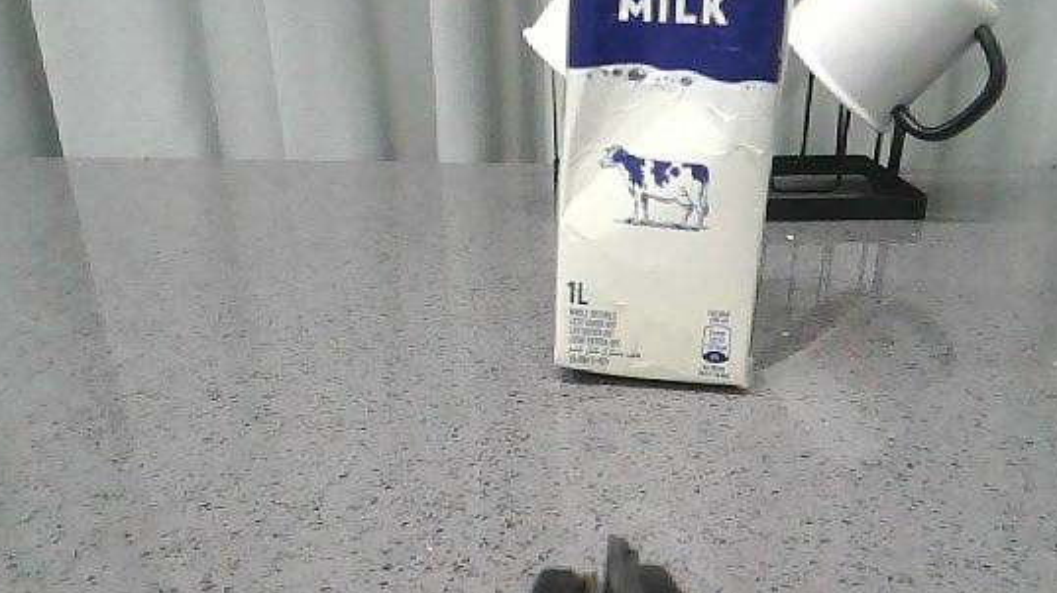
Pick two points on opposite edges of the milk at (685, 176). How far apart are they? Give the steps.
Real span ≈ 7.0 cm
Opposite edges: (563, 166), (767, 184)
Span in pixels = √((767 - 563)² + (184 - 166)²) = 205 px
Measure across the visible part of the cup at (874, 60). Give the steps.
Real span ≈ 10.6 cm
Opposite edges: (804, 60), (1002, 60)
Span in pixels = 1002 - 804 = 198 px
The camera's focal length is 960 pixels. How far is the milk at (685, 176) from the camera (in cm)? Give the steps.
Depth = focal length × real span / span in pixels = 960 × 7.0 / 205 = 32.8 cm
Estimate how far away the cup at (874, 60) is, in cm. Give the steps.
Depth = focal length × real span / span in pixels = 960 × 10.6 / 198 = 51.4 cm
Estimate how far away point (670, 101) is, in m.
0.318
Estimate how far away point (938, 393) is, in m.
0.360
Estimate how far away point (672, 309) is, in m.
0.346
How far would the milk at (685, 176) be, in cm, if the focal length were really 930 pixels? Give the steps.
Depth = focal length × real span / span in pixels = 930 × 7.0 / 205 = 31.8 cm
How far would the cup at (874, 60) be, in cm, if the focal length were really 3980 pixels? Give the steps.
Depth = focal length × real span / span in pixels = 3980 × 10.6 / 198 = 213.1 cm
